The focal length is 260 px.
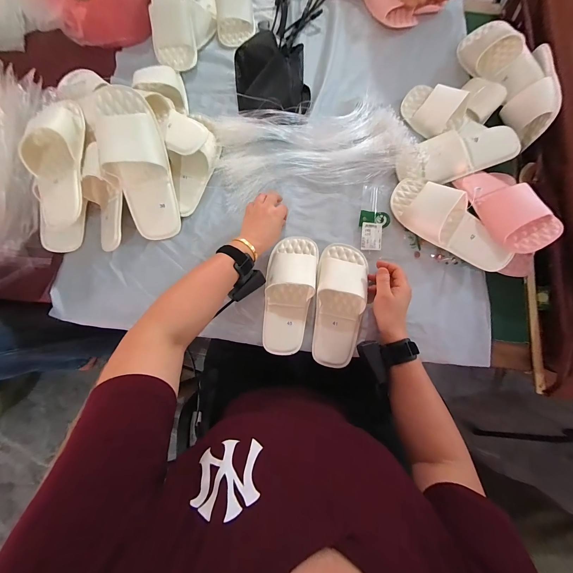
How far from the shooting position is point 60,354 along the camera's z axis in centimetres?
76.9

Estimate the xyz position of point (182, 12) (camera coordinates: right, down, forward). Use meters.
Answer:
(-0.230, -0.608, 0.587)

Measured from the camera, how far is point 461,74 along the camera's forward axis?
0.661m

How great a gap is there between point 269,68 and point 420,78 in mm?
389

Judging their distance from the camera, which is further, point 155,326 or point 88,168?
point 88,168

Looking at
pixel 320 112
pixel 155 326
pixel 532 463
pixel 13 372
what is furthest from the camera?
pixel 532 463

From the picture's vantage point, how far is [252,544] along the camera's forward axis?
19.4cm

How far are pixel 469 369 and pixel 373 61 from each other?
4.263 feet

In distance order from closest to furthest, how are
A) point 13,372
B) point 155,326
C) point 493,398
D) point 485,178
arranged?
point 155,326
point 485,178
point 13,372
point 493,398

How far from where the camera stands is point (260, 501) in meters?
0.224

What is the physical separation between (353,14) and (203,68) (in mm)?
408

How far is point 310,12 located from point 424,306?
0.770 m

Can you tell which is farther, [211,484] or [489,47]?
[489,47]

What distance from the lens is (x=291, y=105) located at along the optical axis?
550 millimetres

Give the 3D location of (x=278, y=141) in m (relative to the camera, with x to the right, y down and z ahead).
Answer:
(-0.018, -0.320, 0.583)

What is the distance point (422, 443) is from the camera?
402mm

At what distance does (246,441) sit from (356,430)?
161 millimetres

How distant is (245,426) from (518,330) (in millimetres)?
570

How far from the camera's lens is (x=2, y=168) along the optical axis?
0.514 meters

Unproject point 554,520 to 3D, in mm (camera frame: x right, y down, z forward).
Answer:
(678, 591, 670)

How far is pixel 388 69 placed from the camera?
0.665m

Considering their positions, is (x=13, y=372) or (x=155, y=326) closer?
(x=155, y=326)

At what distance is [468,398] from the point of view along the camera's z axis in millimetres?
1284
